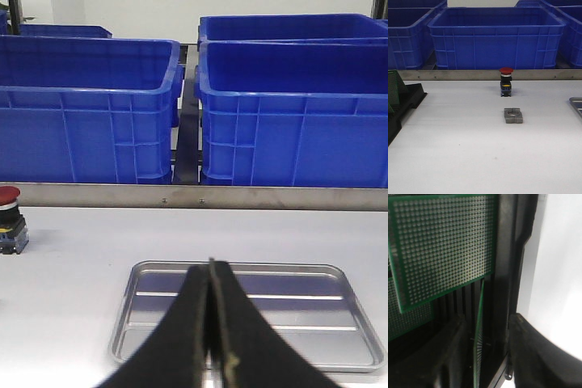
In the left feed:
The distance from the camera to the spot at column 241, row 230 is 0.546m.
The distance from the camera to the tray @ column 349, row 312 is 0.394m.
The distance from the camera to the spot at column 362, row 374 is 0.328m.
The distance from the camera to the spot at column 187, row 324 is 0.082m.
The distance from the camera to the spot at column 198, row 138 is 0.747m.
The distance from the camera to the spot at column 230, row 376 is 0.066m.
